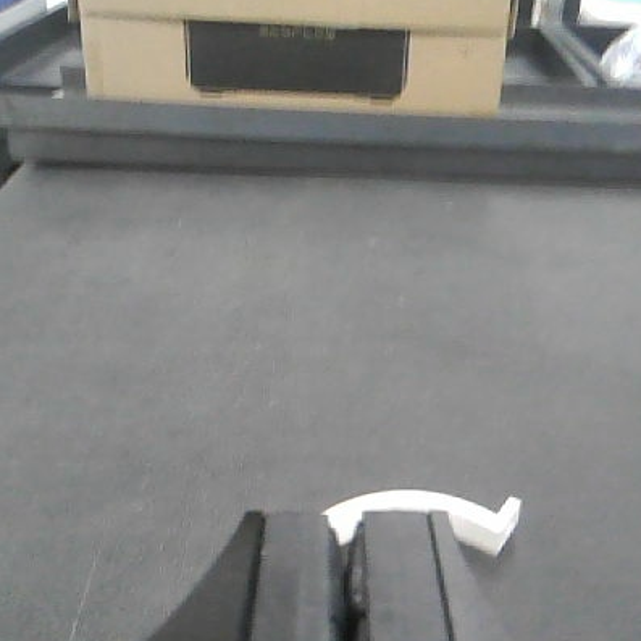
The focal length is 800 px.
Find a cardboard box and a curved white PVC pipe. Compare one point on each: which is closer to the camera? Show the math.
Cardboard box: pixel (365, 49), depth ≈ 88.5 cm
Curved white PVC pipe: pixel (480, 527), depth ≈ 45.6 cm
Depths: 45.6 < 88.5
Closer to the camera: curved white PVC pipe
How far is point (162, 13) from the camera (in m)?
0.869
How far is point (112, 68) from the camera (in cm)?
89.7
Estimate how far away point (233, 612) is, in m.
0.087
